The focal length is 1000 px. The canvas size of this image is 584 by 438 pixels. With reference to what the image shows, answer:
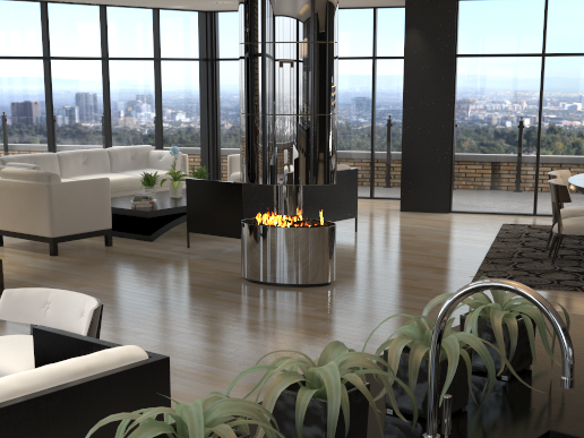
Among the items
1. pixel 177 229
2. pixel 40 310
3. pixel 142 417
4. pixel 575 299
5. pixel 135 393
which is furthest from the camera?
pixel 177 229

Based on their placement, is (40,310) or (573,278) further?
(573,278)

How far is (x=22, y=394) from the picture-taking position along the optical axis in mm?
3400

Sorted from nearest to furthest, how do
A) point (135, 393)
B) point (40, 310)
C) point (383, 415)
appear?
point (383, 415) → point (135, 393) → point (40, 310)

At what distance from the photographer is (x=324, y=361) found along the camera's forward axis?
6.69 feet

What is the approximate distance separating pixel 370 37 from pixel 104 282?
23.3ft

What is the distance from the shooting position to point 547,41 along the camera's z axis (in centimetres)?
1282

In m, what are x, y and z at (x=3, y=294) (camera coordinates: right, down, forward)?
(-1.59, 0.42, 5.48)

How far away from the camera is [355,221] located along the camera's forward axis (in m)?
11.8

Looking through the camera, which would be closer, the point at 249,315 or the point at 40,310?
the point at 40,310

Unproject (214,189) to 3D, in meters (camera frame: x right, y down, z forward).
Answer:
(-0.80, -0.30, 10.39)

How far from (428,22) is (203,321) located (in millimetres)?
6935

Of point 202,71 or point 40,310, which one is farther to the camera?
point 202,71

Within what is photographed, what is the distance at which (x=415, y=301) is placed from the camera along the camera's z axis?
26.8 ft

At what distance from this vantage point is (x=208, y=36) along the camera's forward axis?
15.2 meters

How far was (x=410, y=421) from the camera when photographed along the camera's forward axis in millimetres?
2223

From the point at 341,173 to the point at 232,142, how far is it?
171 inches

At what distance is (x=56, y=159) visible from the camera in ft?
42.0

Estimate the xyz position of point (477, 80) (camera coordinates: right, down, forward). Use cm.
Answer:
(238, -176, 1314)

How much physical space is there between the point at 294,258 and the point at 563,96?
5702 mm

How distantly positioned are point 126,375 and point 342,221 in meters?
9.07

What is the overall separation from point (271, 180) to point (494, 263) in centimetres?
254

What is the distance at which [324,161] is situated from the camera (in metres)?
8.59
